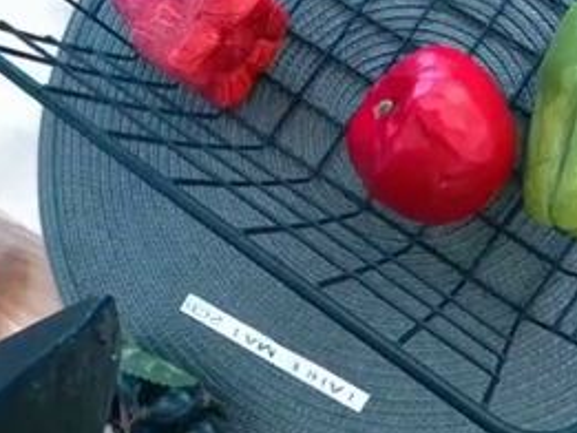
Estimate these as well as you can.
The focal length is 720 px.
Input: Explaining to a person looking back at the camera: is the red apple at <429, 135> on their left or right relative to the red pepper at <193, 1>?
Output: Left.
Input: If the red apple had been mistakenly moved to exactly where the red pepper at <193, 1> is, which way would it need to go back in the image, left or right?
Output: Right.
